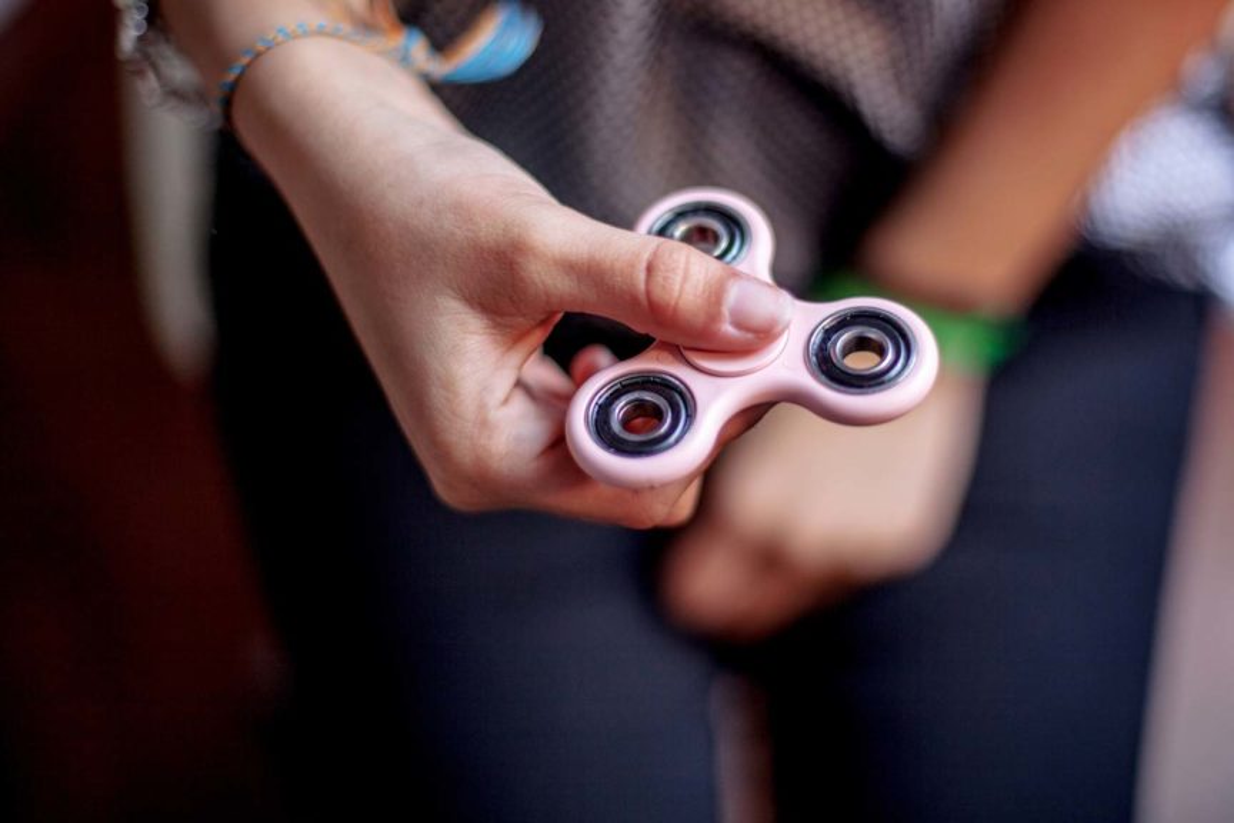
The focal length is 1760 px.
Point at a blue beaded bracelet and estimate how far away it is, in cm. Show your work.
Position in the image: (273, 45)
Endpoints: (219, 85), (340, 23)
Apparent span = √((340 - 219)² + (85 - 23)²) = 136 px
Real span ≈ 3.2 cm
Depth = focal length · real span / apparent span = 1760 · 3.2 / 136 = 41.4 cm
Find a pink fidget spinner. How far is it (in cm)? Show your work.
Position in the image: (717, 386)
Endpoints: (569, 415), (911, 312)
Apparent span = √((911 - 569)² + (415 - 312)²) = 357 px
Real span ≈ 7.4 cm
Depth = focal length · real span / apparent span = 1760 · 7.4 / 357 = 36.5 cm
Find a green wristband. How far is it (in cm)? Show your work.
Position in the image: (944, 323)
Endpoints: (821, 280), (1013, 352)
Apparent span = √((1013 - 821)² + (352 - 280)²) = 205 px
Real span ≈ 5.7 cm
Depth = focal length · real span / apparent span = 1760 · 5.7 / 205 = 48.9 cm
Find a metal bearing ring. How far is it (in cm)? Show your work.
Position in the image: (641, 415)
Endpoints: (589, 426), (693, 403)
Apparent span = √((693 - 589)² + (426 - 403)²) = 107 px
Real span ≈ 2.2 cm
Depth = focal length · real span / apparent span = 1760 · 2.2 / 107 = 36.2 cm
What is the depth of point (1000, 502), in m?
0.475
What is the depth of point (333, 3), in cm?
42.0
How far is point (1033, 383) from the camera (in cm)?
48.9
